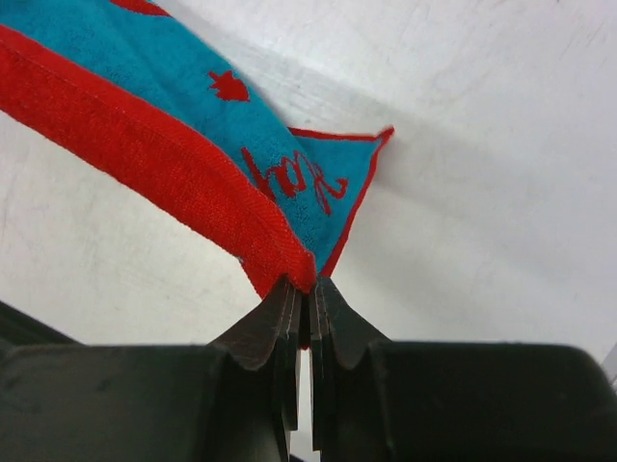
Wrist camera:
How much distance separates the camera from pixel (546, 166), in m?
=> Looks like 0.30 m.
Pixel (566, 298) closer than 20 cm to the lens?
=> no
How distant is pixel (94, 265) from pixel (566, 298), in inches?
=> 17 in
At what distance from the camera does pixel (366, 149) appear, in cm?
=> I'd say 31 cm.
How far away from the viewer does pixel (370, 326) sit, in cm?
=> 9 cm from the camera.
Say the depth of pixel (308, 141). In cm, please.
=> The camera is 32 cm from pixel (308, 141).
